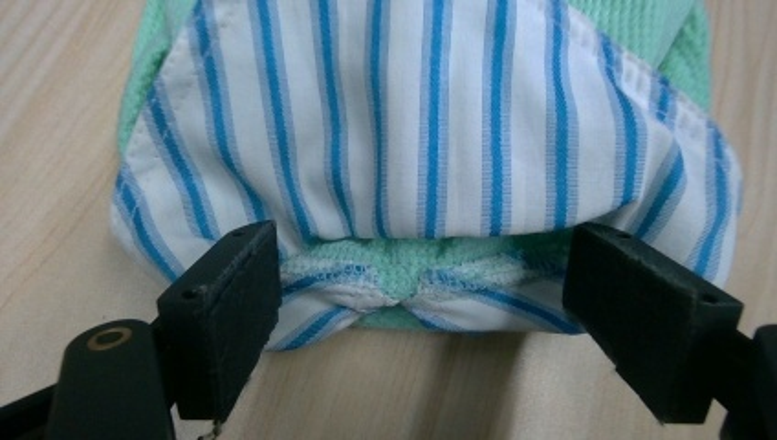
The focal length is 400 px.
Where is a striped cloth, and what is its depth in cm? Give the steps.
Location: (358, 120)
Edges: (120, 175), (739, 175)
Span in pixels = 739 − 120 = 619 px
Real span ≈ 13.9 cm
Depth = focal length × real span / span in pixels = 400 × 13.9 / 619 = 9.0 cm
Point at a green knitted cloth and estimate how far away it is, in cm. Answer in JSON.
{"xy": [656, 28], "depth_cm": 10.5}
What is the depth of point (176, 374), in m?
0.062
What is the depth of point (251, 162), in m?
0.094
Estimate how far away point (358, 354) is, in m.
0.108
